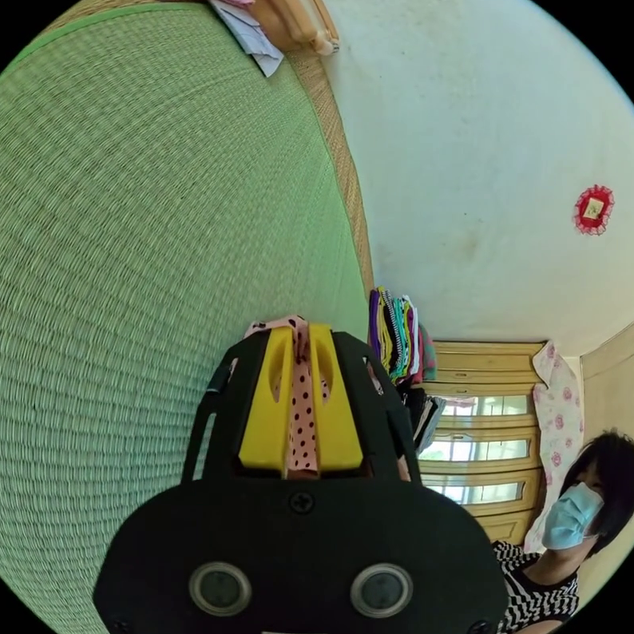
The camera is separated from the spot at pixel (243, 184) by 20 centimeters.
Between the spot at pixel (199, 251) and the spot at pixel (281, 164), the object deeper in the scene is the spot at pixel (281, 164).
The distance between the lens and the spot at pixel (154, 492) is 10 centimeters.
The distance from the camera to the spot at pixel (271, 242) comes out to 26 centimeters.
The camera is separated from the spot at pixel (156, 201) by 11 centimeters.
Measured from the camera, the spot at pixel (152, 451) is 11 centimeters away.
